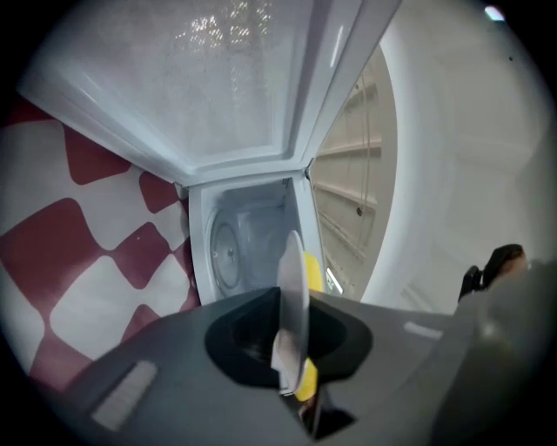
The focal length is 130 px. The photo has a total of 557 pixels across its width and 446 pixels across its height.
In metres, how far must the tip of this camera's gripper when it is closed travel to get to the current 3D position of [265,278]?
0.395

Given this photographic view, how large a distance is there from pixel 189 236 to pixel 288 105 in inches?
10.35

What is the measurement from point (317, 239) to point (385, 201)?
4.728ft

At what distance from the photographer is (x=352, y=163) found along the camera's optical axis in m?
3.279

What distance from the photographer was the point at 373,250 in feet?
4.731

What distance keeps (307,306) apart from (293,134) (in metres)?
0.175

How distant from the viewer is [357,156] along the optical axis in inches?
119.53

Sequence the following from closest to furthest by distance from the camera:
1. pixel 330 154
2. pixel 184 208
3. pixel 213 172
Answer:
pixel 213 172 < pixel 184 208 < pixel 330 154

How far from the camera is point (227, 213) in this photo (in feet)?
1.166

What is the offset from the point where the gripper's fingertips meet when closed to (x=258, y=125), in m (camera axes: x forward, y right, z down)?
(0.011, -0.032, -0.159)

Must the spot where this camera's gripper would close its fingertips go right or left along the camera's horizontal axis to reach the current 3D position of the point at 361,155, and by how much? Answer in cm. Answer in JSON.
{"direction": "right", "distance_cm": 209.6}

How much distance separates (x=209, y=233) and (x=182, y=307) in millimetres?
139

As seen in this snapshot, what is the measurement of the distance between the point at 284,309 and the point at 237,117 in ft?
0.589

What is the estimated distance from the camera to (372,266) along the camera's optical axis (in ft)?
4.857

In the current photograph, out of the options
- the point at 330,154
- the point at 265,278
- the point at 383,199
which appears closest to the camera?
the point at 265,278

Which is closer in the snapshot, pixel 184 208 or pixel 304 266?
pixel 304 266

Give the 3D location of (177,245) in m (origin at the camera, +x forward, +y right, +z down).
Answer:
(0.188, -0.176, 0.038)

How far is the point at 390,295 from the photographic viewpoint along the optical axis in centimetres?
203.1

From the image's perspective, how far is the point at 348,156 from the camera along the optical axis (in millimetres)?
3365

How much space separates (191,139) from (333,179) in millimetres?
4916

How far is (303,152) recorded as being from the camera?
0.178 meters

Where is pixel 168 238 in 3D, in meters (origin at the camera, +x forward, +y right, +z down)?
(0.169, -0.176, 0.024)

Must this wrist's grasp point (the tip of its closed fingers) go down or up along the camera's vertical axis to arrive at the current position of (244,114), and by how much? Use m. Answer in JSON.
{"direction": "up", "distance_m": 0.158}

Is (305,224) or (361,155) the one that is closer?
(305,224)

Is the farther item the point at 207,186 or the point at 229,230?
the point at 229,230

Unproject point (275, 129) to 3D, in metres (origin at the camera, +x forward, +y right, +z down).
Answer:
(0.131, -0.006, -0.107)

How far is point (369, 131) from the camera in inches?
92.48
